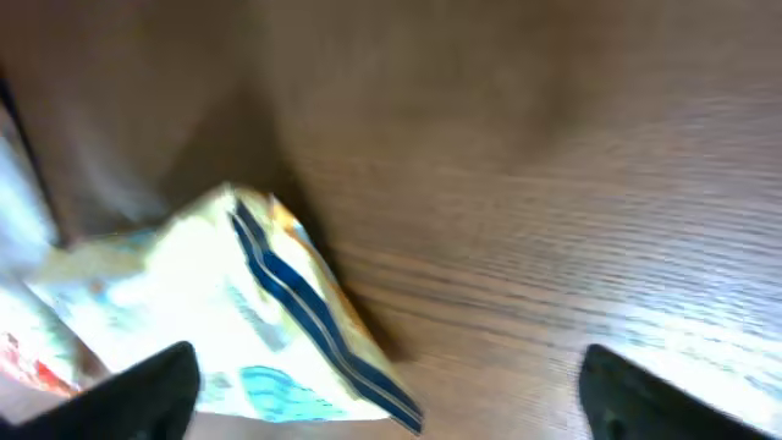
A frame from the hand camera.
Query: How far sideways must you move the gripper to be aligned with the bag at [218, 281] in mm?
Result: left: 69
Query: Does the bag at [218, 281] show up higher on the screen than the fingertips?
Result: yes
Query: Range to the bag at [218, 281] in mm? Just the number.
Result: 161
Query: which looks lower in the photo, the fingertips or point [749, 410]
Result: point [749, 410]
